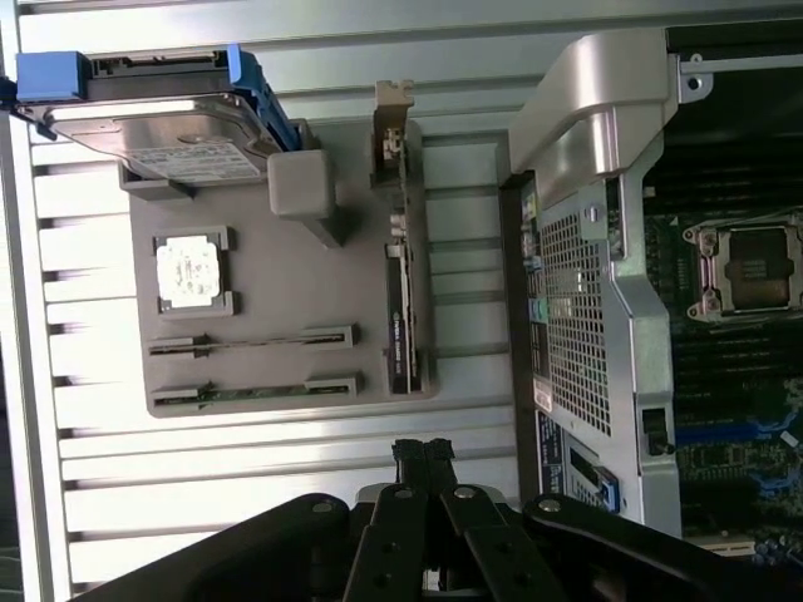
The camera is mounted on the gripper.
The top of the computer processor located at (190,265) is 0.023 m above the work surface.
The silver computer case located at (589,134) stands 0.170 m high.
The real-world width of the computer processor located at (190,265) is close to 0.048 m.
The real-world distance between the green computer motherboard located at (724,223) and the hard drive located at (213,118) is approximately 0.346 m.
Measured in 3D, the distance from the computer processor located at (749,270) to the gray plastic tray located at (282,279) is 0.339 m.
